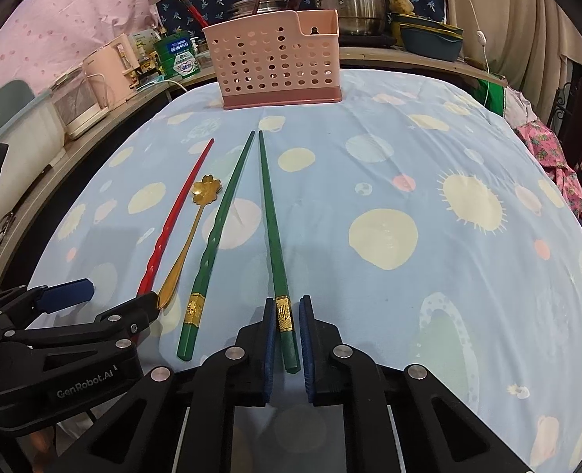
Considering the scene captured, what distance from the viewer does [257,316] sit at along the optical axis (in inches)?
4.97

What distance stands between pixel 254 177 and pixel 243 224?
5.4 cm

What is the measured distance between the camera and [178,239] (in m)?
0.173

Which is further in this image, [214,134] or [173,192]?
[214,134]

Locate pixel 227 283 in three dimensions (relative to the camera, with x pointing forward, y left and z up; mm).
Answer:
(142, 39, -28)

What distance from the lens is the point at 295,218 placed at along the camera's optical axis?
16.8cm

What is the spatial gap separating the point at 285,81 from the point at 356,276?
0.295m

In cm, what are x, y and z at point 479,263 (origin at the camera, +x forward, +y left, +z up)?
(12.3, -12.4, -1.6)

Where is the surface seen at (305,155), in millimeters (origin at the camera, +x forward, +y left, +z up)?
(215, -14, 75)

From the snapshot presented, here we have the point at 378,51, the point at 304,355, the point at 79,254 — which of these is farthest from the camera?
the point at 378,51

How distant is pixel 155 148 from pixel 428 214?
33.9 cm

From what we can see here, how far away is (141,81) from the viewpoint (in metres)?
0.730

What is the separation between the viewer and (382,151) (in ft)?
0.675

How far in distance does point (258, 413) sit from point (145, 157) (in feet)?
1.086

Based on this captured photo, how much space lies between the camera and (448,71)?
504mm

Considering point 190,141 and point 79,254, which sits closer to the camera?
point 79,254

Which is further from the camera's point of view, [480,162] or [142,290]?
[480,162]

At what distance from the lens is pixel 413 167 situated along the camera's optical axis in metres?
0.187

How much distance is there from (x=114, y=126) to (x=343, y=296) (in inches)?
23.25

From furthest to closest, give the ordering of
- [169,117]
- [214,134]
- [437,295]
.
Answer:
[169,117] > [214,134] > [437,295]

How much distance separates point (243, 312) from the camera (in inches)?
5.06

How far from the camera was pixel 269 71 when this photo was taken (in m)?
0.285

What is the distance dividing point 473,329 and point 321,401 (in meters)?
0.101
